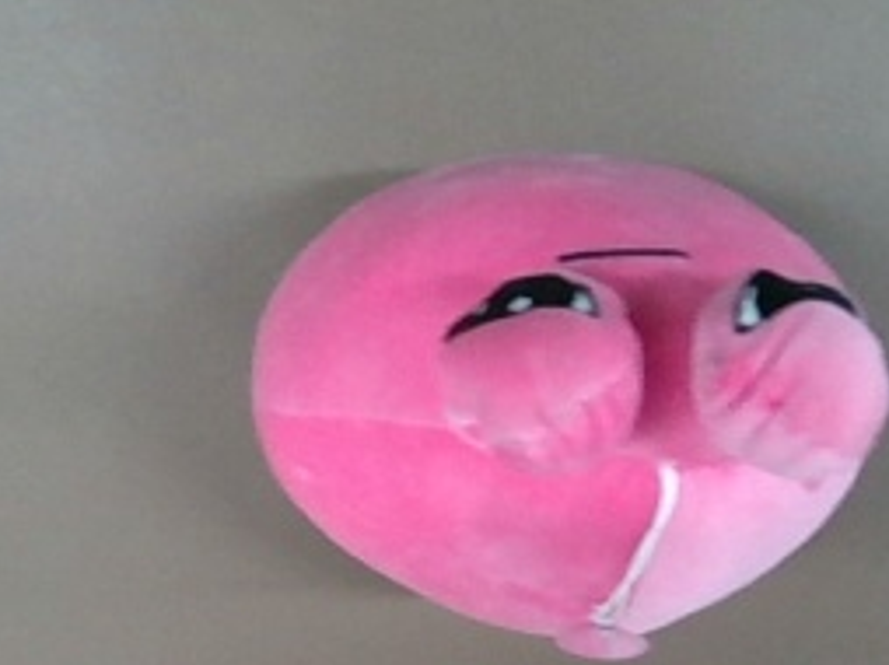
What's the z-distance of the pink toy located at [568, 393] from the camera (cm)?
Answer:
It's 30.1 cm away.
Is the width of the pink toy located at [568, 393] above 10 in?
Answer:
no
